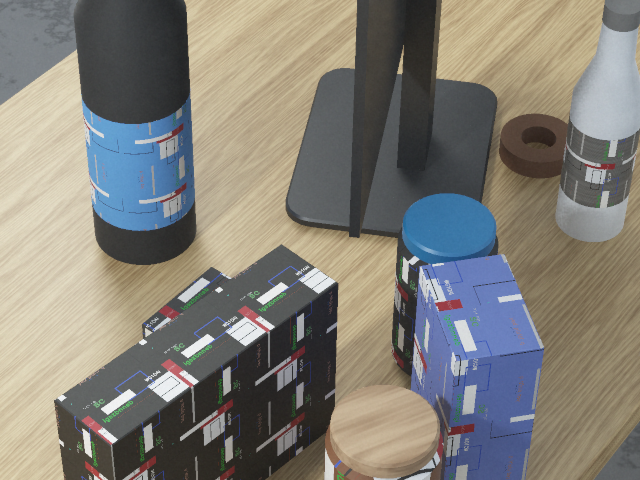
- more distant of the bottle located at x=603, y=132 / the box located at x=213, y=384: the bottle
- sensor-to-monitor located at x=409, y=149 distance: 1.6 m
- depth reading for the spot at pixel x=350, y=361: 1.4 m
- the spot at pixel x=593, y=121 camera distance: 1.5 m
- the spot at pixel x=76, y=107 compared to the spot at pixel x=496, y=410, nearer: the spot at pixel x=496, y=410
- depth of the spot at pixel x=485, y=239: 1.3 m
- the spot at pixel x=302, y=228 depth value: 1.6 m
